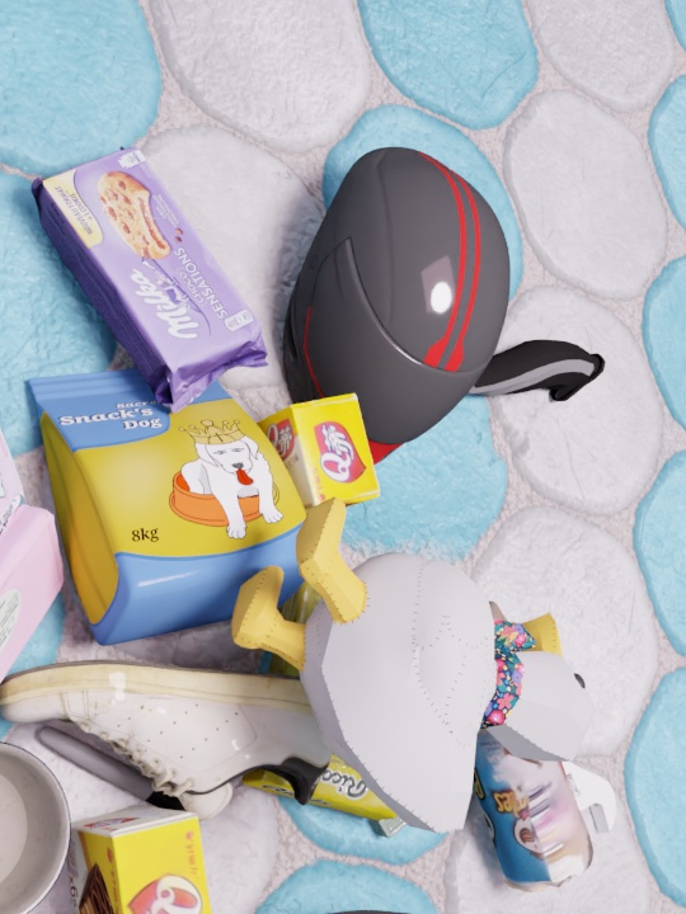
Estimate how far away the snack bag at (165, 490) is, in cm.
85.9
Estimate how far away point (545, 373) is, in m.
1.054
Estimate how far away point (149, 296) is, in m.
0.858
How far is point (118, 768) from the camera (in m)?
0.826
